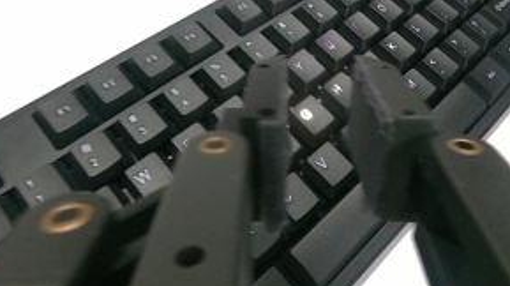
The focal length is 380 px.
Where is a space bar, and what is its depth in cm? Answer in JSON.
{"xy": [337, 235], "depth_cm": 13.3}
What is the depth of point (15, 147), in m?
0.133
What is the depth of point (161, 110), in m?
0.147
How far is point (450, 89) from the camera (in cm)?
17.4
